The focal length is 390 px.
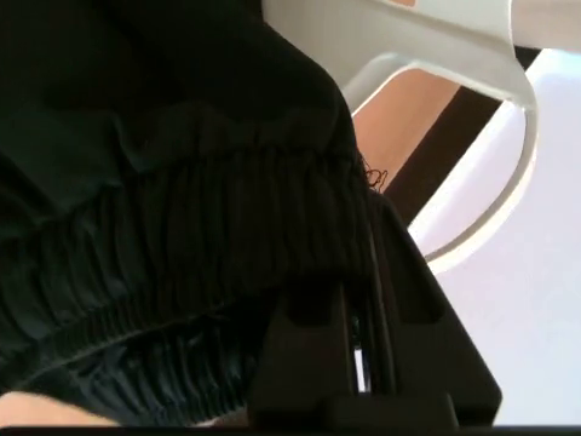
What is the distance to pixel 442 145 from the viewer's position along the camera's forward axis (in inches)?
27.58

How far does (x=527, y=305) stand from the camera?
0.514 metres

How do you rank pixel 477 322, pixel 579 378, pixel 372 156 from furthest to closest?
pixel 372 156 → pixel 477 322 → pixel 579 378

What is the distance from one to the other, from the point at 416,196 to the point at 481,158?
124 mm

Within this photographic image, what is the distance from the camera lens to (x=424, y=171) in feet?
2.308

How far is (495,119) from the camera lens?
0.658 meters

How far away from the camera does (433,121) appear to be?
72.1 cm

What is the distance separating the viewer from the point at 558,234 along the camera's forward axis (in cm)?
52.3

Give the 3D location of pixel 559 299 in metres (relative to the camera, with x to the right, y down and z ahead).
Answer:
(0.350, 0.106, 0.492)

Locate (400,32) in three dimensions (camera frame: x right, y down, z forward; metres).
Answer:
(0.072, -0.123, 0.257)

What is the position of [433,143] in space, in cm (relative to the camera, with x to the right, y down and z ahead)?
(26.3, -13.7, 71.2)

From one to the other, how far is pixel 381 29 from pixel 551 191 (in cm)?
43.4

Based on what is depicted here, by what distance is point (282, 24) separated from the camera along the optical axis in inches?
12.73

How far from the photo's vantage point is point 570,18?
550mm

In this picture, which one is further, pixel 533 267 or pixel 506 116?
pixel 506 116

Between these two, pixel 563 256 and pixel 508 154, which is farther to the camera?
pixel 508 154

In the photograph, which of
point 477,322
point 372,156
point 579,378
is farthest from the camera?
point 372,156

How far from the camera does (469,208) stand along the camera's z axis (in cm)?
62.6

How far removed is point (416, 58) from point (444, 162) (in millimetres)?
486

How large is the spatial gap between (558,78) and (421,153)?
24.4cm

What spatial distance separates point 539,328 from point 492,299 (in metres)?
0.070

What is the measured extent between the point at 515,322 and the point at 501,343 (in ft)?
0.109

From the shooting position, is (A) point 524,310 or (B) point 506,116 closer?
(A) point 524,310
